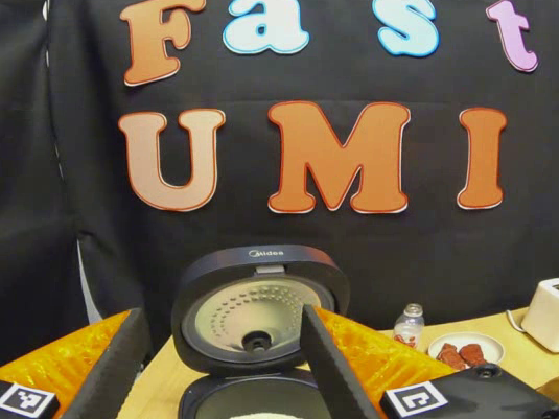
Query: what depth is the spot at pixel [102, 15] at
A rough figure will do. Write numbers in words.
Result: Seventy centimetres
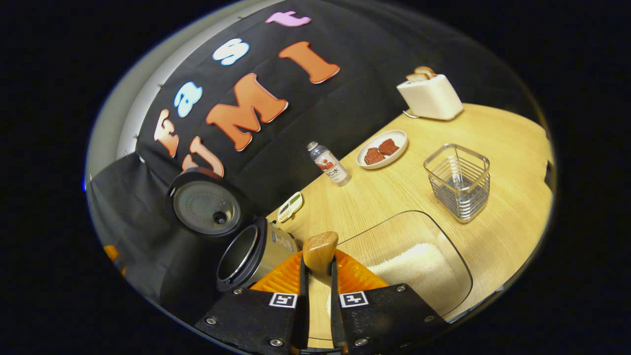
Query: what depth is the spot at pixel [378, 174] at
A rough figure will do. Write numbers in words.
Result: Forty-four centimetres
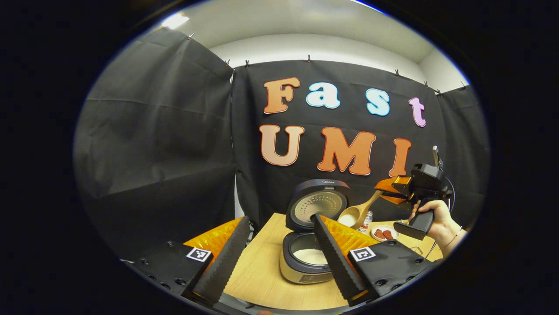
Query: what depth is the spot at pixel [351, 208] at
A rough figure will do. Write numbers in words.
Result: Thirty-one centimetres
